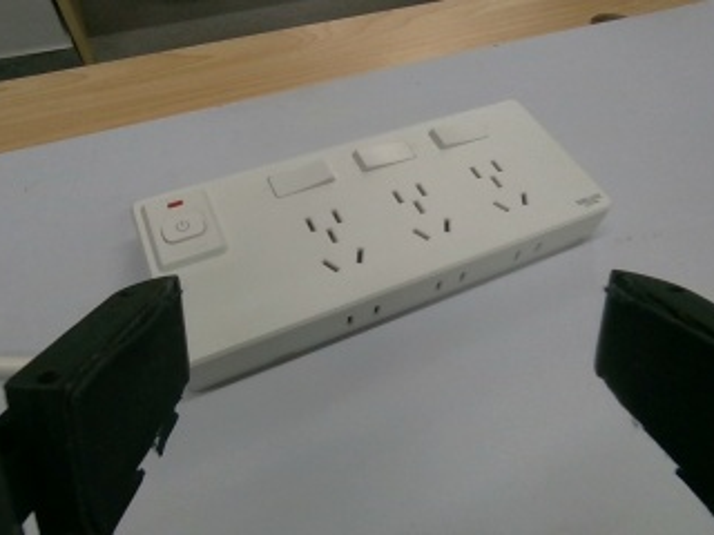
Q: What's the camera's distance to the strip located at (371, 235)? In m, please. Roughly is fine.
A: 0.22 m
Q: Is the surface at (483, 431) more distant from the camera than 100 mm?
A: yes
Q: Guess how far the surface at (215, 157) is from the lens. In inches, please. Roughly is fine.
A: 11 in
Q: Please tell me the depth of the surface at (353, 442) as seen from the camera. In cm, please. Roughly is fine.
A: 19 cm
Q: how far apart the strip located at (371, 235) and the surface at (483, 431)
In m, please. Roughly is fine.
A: 0.09 m
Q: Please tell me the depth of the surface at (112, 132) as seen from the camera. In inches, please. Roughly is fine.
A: 11 in
